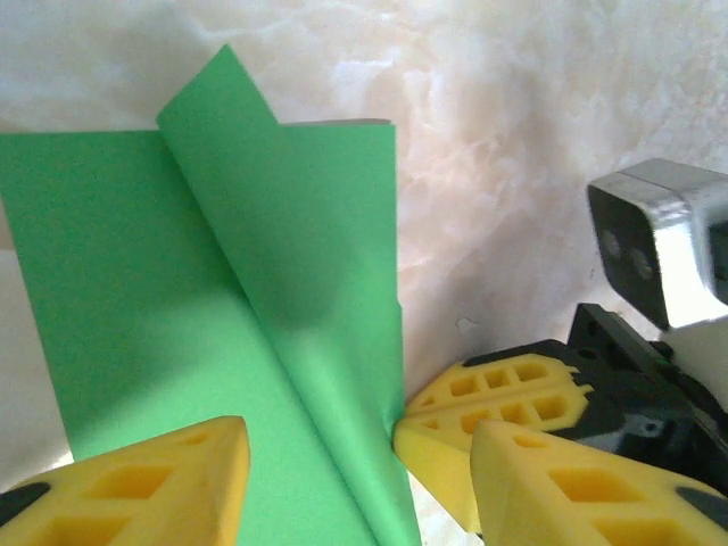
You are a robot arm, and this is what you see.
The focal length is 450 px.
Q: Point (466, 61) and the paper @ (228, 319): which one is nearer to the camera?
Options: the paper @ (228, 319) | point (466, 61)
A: the paper @ (228, 319)
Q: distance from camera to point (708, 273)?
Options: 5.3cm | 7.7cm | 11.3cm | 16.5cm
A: 11.3cm
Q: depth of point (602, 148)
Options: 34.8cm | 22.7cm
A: 22.7cm
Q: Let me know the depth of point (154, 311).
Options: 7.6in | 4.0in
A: 4.0in
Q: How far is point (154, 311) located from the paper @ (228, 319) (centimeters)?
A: 1.8cm.
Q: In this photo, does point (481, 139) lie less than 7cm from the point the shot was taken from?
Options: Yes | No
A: No
